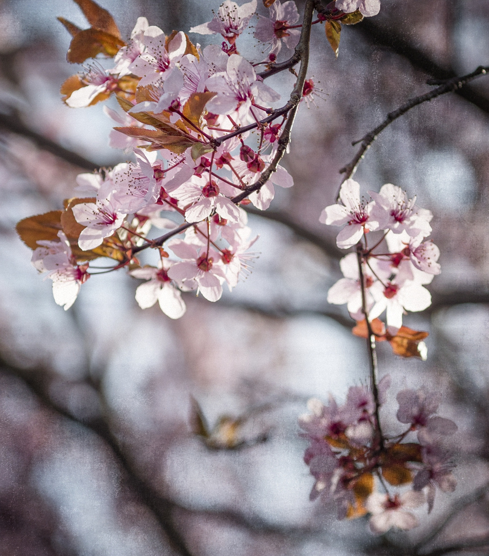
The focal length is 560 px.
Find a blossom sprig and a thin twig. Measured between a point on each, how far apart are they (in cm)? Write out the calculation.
Blossom sprig: at (377, 456), depth ≈ 22.1 cm
Thin twig: at (370, 345), depth ≈ 21.0 cm
Difference across the image ≈ 4.6 cm
Depth difference = 22.1 − 21.0 = 1.1 cm
Distance = √(difference across the image² + depth difference²) = √(4.6² + 1.1²) = 4.7 cm
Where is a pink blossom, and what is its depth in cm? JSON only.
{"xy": [61, 269], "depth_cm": 18.9}
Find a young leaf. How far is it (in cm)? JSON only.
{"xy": [92, 45], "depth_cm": 20.1}
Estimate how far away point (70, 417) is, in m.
0.29
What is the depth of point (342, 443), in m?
0.23
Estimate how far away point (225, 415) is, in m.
0.29
